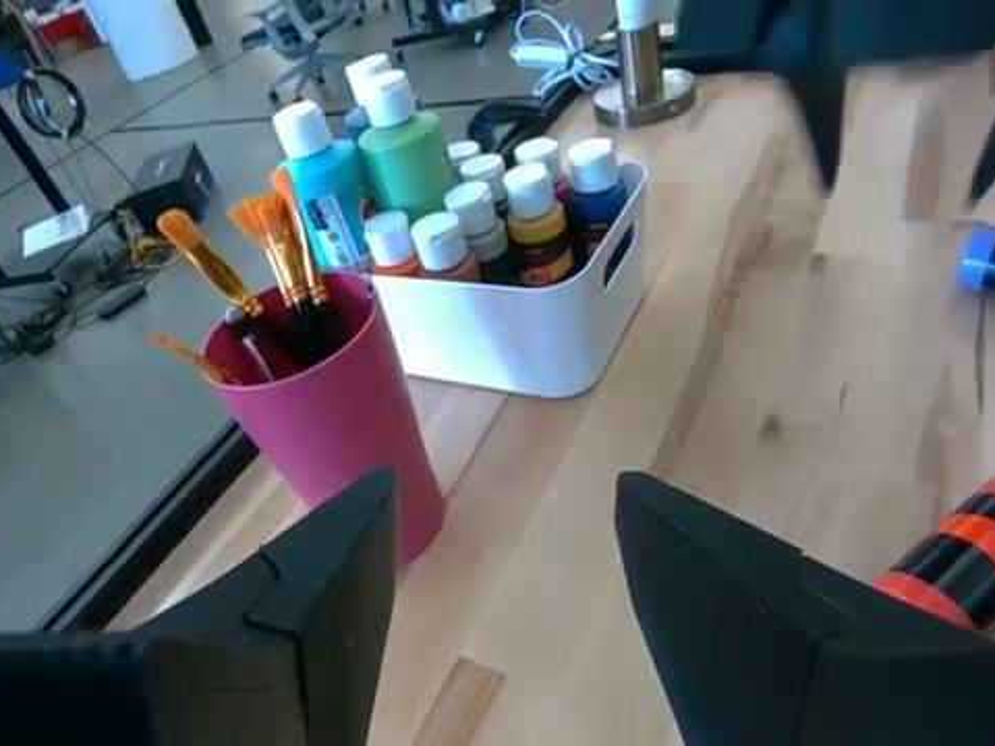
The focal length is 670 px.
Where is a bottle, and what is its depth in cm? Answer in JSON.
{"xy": [403, 146], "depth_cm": 34.6}
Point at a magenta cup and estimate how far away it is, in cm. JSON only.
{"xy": [328, 421], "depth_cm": 25.7}
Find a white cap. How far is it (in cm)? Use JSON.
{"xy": [301, 121], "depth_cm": 35.0}
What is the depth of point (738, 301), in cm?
34.2
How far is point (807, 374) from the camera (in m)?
0.299
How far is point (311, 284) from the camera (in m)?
0.274
